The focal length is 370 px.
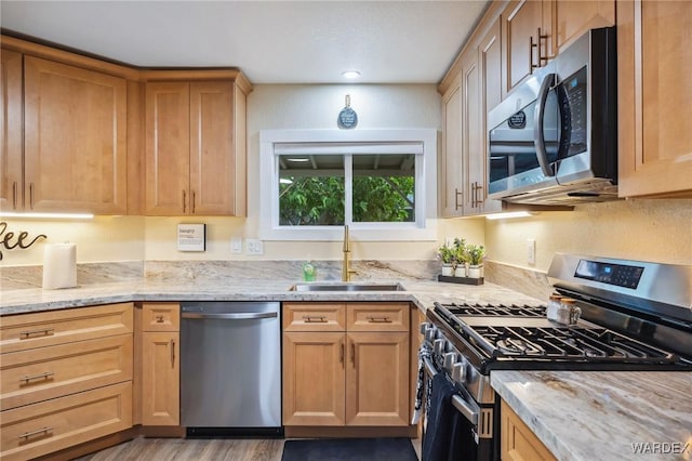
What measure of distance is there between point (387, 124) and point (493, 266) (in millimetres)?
1283

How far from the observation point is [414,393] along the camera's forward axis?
7.10 ft

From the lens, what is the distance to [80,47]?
88.3 inches

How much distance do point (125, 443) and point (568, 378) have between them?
241 centimetres

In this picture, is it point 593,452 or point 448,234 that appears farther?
point 448,234

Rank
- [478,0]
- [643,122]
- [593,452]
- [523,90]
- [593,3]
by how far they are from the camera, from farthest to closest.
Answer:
[478,0] → [523,90] → [593,3] → [643,122] → [593,452]

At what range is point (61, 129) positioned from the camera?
2262mm

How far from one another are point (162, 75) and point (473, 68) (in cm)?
199

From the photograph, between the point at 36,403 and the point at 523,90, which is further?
the point at 36,403

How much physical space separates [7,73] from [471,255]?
300 centimetres

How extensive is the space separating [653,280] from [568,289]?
44 centimetres

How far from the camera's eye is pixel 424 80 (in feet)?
9.00

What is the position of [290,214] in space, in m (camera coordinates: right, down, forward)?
(-0.44, -0.12, 2.95)

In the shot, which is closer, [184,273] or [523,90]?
[523,90]

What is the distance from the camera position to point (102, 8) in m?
1.87

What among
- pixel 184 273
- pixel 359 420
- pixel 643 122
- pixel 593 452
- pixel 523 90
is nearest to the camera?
pixel 593 452

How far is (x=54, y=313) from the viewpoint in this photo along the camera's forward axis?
6.41 ft

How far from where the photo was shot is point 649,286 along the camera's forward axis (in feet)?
3.92

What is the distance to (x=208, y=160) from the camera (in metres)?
2.54

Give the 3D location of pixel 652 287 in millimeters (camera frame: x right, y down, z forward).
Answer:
(969, 180, 1184)

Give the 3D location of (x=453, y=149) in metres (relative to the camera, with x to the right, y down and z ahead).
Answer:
(0.71, -0.53, 2.48)

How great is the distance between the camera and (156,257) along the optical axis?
2.81m

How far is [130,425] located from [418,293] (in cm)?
184
